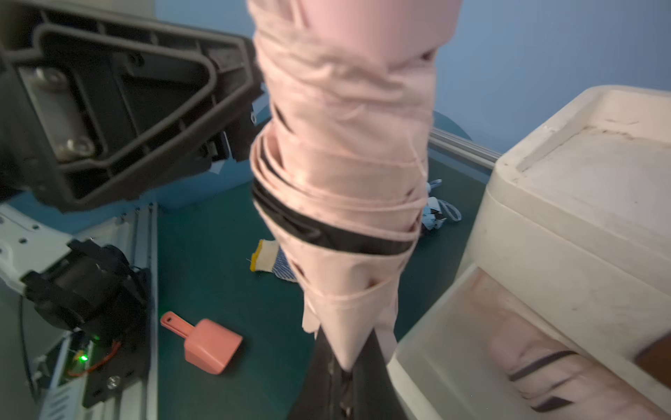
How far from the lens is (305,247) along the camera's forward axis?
6.0cm

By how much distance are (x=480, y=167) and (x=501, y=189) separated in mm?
447

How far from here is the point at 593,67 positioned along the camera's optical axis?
0.391 metres

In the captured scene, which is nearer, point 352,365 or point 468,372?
point 352,365

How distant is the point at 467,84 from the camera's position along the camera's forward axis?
0.573 metres

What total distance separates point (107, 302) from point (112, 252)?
6.3 centimetres

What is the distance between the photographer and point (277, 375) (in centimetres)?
32.1

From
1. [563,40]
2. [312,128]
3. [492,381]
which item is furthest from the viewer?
[563,40]

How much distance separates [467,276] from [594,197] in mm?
118

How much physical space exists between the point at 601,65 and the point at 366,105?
0.573 metres

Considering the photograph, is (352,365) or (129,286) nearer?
(352,365)

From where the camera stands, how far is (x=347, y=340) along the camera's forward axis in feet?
0.218

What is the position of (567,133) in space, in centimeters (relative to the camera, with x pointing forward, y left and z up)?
(24.1, -23.9, 6.4)

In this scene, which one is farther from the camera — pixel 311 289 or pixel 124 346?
pixel 124 346

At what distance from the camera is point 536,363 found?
0.202 meters

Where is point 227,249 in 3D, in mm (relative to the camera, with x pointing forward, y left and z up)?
(504, 230, -97)

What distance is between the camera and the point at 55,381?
13.09 inches

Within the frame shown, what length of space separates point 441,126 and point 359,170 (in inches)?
28.19

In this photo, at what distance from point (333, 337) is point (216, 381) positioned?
0.359 meters

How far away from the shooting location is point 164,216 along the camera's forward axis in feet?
1.996

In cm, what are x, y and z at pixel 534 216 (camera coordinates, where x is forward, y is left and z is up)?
(18.6, -15.8, -1.2)

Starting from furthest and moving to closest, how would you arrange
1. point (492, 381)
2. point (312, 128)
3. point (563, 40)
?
1. point (563, 40)
2. point (492, 381)
3. point (312, 128)

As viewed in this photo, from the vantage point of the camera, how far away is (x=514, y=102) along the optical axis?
50.6 cm
